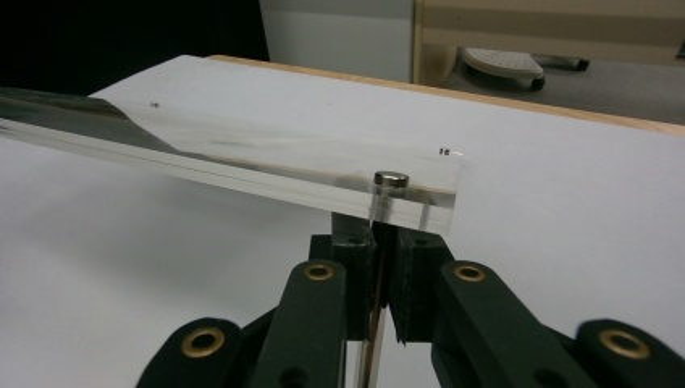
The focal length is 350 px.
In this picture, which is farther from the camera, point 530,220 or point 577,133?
point 577,133

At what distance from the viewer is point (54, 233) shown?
269 millimetres

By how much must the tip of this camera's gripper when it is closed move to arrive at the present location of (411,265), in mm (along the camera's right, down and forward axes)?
(6, 7, -37)

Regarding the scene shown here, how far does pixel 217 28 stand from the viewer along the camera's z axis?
109.8 cm

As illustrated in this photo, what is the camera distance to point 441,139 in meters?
0.321

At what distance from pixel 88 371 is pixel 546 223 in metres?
0.287

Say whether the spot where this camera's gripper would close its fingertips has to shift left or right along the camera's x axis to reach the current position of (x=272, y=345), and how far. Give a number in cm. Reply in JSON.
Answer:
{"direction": "left", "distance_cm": 1.9}

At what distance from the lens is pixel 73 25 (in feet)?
2.536

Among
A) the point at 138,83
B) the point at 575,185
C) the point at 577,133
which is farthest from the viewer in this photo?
the point at 138,83

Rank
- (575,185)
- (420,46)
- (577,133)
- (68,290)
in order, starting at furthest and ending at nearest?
1. (420,46)
2. (577,133)
3. (575,185)
4. (68,290)

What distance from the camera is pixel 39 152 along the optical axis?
367 millimetres

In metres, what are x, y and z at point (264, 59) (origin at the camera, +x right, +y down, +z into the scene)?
(-0.291, -0.515, 1.324)

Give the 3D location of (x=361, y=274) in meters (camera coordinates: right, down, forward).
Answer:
(0.004, 0.017, 0.078)

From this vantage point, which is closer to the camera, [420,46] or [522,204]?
[522,204]

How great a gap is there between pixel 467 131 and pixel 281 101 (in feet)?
0.696

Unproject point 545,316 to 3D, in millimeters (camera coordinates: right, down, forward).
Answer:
(109, 65, 186)

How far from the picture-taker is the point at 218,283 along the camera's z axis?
0.220 m

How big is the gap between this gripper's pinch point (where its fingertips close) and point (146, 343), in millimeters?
160

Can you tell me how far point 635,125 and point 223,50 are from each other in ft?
3.673

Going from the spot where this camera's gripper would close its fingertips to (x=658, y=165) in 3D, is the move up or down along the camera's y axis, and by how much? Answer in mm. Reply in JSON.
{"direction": "up", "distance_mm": 31}

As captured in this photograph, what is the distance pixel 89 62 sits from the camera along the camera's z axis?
0.817 meters

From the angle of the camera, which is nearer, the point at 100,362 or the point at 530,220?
the point at 100,362

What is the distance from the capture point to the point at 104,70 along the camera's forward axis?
0.848m

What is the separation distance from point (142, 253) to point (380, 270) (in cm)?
22.0

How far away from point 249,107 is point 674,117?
1.644 meters

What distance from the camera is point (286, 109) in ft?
1.293

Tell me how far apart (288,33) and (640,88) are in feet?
4.948
